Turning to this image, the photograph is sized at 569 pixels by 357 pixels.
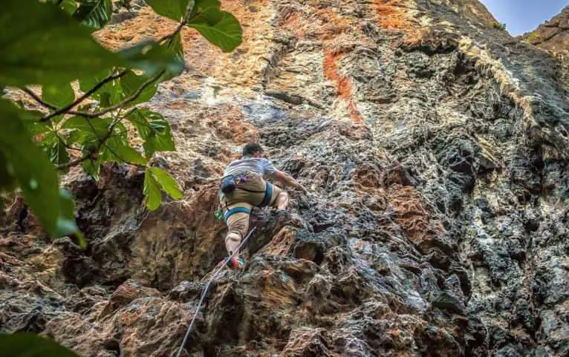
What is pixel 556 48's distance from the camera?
10977 mm

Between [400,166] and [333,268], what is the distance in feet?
7.55

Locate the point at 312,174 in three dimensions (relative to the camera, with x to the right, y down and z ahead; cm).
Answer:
(31, -4, 629)

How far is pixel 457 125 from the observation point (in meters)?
7.62

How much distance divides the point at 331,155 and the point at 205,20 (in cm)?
477

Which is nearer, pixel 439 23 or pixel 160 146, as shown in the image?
pixel 160 146

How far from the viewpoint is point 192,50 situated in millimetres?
9383

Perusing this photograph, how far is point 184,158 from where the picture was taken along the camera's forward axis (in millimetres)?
6340

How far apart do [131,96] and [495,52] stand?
792 centimetres

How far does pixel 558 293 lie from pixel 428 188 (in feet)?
5.77

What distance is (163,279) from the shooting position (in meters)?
5.01

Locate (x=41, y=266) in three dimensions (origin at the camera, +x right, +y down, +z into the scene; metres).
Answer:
(-2.04, 0.74, 4.77)

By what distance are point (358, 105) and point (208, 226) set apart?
354 centimetres

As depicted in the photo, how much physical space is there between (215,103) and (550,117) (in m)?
4.33

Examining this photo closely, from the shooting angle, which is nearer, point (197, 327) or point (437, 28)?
point (197, 327)

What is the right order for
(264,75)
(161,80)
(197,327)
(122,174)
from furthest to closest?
(264,75), (122,174), (197,327), (161,80)

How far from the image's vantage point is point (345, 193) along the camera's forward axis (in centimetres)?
575

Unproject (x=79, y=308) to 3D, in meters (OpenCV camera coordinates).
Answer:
(-1.57, 1.00, 4.36)

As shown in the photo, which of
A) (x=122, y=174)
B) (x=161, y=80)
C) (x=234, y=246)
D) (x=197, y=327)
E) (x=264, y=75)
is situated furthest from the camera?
(x=264, y=75)

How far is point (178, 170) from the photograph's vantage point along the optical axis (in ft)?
19.8

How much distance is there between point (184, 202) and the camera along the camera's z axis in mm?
5363

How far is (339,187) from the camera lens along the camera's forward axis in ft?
19.5
